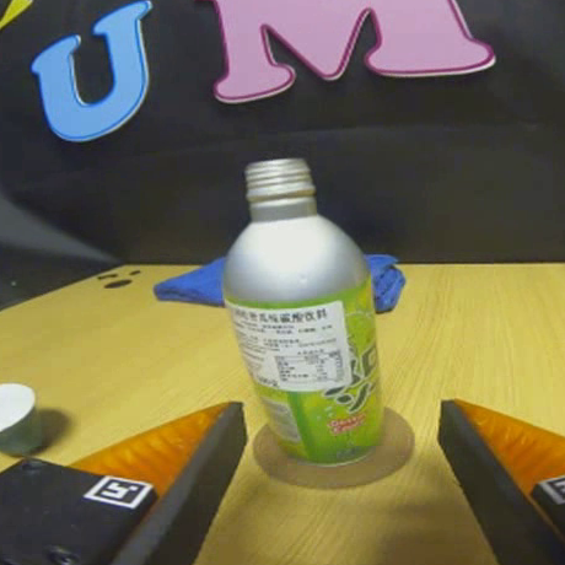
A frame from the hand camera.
Suppose the blue cloth towel at (x=197, y=285) moved straight down the image without any sideways drift. Would it end up in the right half of the frame? Answer in JSON.
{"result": "no"}
Pushed sideways the short way to the frame's border, which border does the blue cloth towel at (x=197, y=285) hit, right or left? Answer in JSON.
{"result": "left"}
